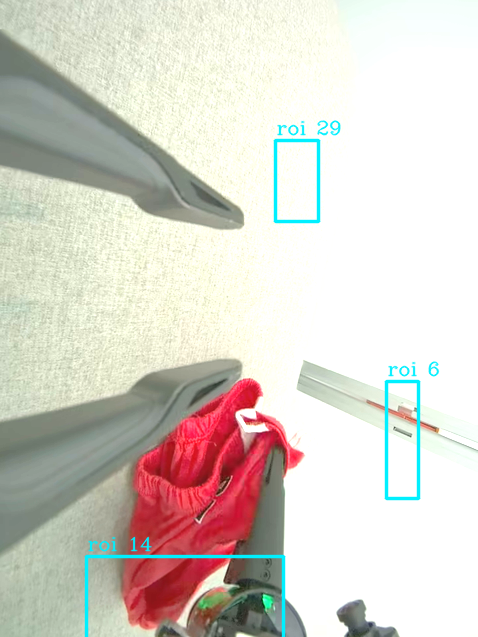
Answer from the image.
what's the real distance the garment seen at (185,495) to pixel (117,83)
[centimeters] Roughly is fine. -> approximately 26 cm
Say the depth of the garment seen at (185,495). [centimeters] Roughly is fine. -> approximately 23 cm
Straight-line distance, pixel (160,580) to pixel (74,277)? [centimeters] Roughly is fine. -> approximately 23 cm
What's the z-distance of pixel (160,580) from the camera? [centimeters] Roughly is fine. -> approximately 25 cm
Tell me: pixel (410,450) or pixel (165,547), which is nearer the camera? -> pixel (165,547)
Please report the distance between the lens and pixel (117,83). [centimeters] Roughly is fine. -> approximately 17 cm
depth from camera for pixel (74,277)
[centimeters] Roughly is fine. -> approximately 18 cm
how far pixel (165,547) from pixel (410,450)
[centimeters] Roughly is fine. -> approximately 58 cm
